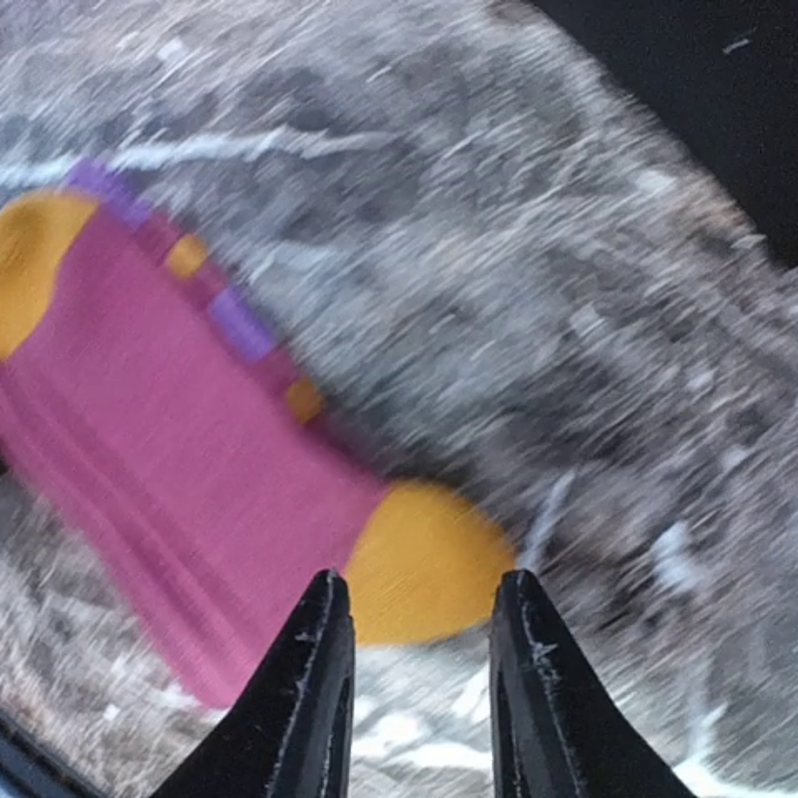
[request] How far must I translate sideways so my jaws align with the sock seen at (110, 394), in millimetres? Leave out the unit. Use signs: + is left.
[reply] 83
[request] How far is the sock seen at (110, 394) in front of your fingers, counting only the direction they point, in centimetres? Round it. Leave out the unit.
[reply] 6
